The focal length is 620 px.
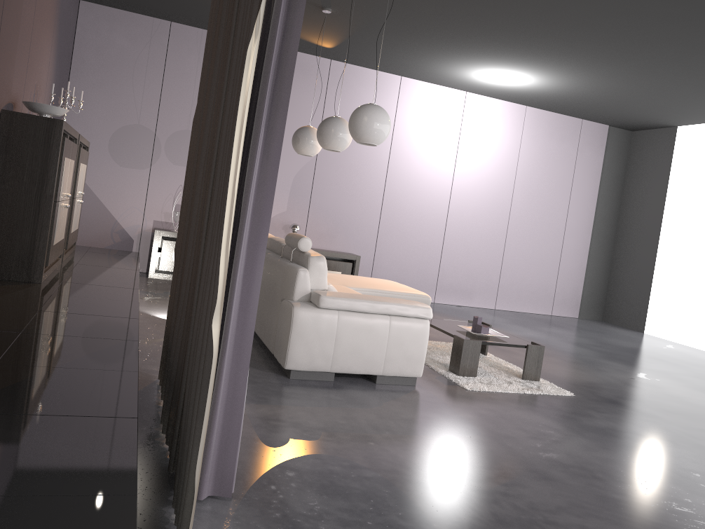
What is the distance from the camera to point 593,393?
15.3 feet

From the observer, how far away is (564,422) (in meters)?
3.78

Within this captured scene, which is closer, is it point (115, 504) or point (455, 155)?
point (115, 504)

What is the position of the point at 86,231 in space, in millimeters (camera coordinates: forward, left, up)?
(7212, 3089, 384)

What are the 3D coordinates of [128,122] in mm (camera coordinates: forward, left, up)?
(7208, 2623, 1659)

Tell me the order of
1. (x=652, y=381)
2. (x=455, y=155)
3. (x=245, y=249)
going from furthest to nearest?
1. (x=455, y=155)
2. (x=652, y=381)
3. (x=245, y=249)

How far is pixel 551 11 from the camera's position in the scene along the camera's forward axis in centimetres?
515

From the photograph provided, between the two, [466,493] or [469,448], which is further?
[469,448]

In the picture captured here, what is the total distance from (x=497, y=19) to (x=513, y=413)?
11.8 feet

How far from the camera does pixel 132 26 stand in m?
7.09

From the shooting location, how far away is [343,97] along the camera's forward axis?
801cm

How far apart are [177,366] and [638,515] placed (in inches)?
77.3

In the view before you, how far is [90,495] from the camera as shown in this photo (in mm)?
1474

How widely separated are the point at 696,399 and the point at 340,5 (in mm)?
4614

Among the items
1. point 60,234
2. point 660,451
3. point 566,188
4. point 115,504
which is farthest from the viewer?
point 566,188

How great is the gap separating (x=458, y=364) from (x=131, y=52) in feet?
17.4

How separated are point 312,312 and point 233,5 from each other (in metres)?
1.94

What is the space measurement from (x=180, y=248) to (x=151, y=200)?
14.8 ft

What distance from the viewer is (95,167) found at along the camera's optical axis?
23.5 ft

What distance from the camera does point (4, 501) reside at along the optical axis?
1390 mm

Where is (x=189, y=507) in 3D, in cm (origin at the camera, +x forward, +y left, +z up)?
(170, 44, -65)

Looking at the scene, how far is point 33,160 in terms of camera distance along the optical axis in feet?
13.0

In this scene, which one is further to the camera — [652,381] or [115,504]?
[652,381]
